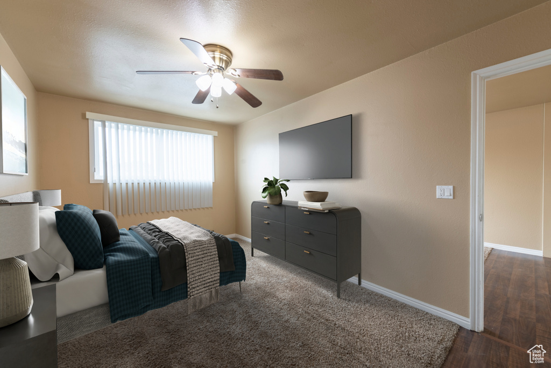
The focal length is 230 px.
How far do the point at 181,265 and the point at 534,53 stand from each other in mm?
3117

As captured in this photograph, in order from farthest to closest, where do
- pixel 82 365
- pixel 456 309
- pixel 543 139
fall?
1. pixel 543 139
2. pixel 456 309
3. pixel 82 365

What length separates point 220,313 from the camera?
2.14m

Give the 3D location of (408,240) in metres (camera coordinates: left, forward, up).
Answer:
(-1.33, 2.34, -0.57)

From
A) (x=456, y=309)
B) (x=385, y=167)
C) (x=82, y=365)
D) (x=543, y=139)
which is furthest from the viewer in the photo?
(x=543, y=139)

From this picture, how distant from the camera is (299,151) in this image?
3430 millimetres

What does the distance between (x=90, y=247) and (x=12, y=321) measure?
81 cm

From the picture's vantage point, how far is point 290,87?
2.98 meters

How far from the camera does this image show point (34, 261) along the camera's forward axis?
150 centimetres

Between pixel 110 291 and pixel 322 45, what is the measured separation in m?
2.59

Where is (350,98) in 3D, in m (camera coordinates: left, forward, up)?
(-0.90, 2.81, 1.04)

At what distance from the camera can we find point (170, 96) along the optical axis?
3.28 meters

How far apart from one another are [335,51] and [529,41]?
1382mm

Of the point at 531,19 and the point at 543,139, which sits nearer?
the point at 531,19

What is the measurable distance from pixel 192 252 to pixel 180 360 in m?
0.76

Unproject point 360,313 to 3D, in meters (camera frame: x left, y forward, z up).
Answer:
(-0.78, 2.15, -1.20)

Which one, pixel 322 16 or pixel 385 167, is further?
pixel 385 167

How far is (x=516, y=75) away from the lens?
2648 mm

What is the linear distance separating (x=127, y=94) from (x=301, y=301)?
11.3 ft

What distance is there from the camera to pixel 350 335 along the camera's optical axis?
1.84m

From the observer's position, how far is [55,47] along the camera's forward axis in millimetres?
2062

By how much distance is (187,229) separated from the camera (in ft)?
8.25
